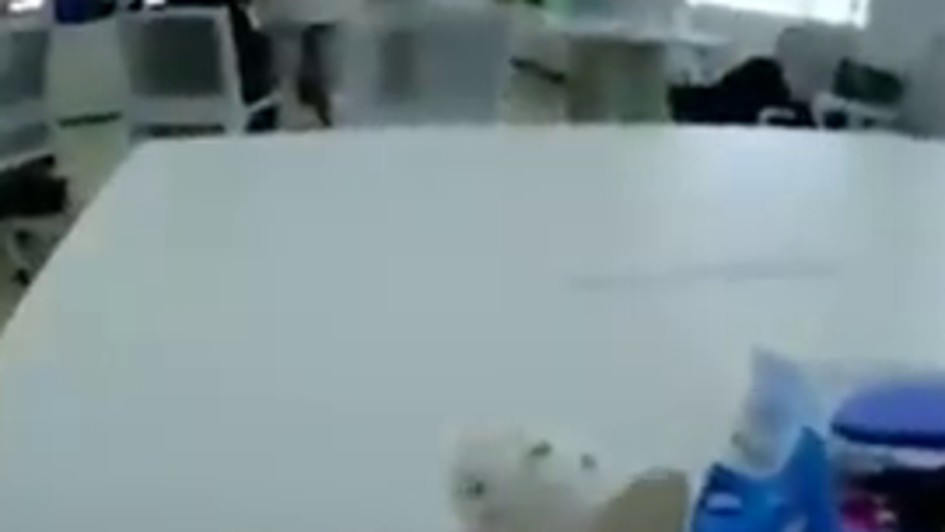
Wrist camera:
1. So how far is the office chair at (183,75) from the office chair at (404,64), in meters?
0.73 m.
